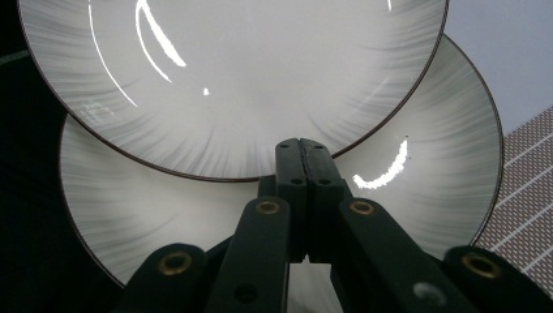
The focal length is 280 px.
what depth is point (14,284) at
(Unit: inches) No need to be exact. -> 7 in.
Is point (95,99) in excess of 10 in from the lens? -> No.
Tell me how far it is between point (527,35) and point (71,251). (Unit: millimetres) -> 344 mm.
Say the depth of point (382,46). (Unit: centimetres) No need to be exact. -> 15 cm.
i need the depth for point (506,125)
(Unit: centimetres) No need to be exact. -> 16 cm.
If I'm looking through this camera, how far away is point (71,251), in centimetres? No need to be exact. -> 19 cm.
